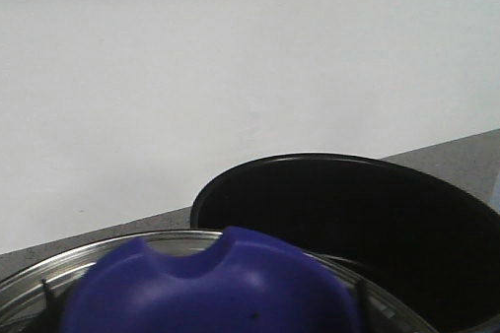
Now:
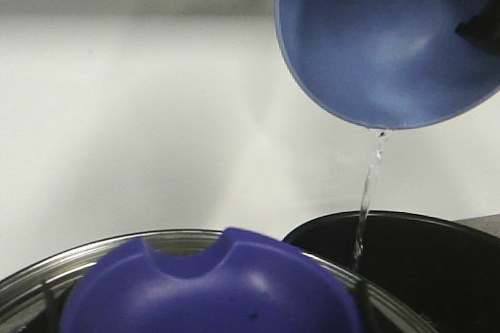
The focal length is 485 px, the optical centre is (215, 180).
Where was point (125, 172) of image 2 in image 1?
[24, 143]
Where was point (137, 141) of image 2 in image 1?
[34, 106]
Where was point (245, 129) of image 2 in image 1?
[154, 86]
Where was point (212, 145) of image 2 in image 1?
[120, 105]
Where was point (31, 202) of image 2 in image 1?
out of view
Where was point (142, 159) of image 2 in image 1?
[42, 126]
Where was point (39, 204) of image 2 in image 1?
out of view
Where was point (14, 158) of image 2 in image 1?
out of view
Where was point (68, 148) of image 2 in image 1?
out of view
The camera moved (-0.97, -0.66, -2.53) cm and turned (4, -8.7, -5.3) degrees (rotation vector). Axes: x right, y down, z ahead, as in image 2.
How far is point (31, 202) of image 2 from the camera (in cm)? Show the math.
Same point in image 1: out of view, so can't triangulate
Estimated depth: about 45.5 cm
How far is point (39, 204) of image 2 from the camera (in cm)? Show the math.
Same point in image 1: out of view, so can't triangulate
Estimated depth: about 45.8 cm
